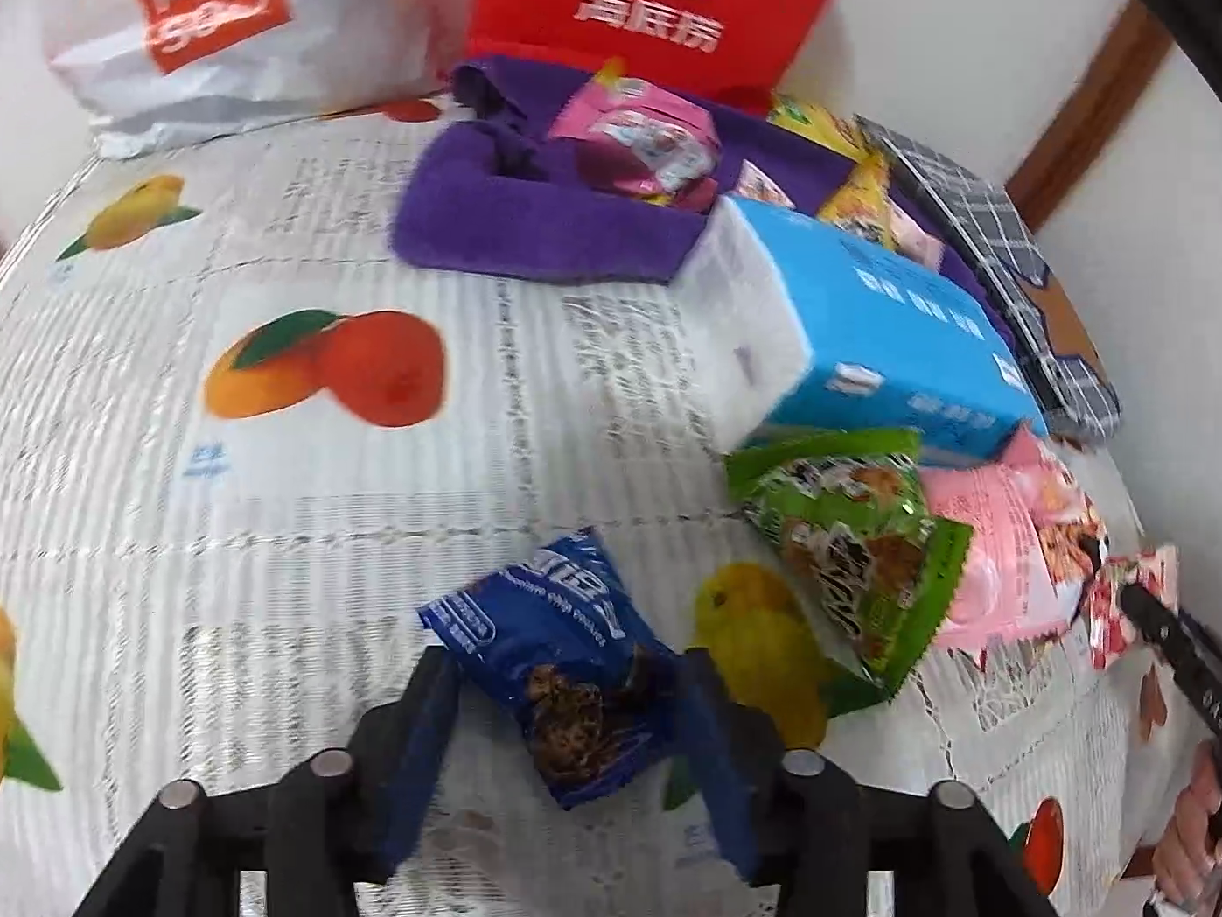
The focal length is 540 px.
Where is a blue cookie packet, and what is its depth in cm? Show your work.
Pixel: (548, 635)
Opposite edges: (504, 707), (641, 619)
Size in pixels = sqrt((641 - 504)^2 + (707 - 619)^2) = 163 px
Physical size ≈ 3.6 cm
Depth = focal length * physical size / size in pixels = 540 * 3.6 / 163 = 11.9 cm
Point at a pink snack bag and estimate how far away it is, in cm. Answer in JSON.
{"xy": [1005, 596], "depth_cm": 12.7}
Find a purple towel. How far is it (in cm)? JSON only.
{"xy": [495, 197], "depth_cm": 16.7}
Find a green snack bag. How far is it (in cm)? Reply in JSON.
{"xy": [840, 501], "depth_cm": 13.1}
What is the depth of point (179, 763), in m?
0.096
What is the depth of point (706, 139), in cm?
18.5
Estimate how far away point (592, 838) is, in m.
0.110
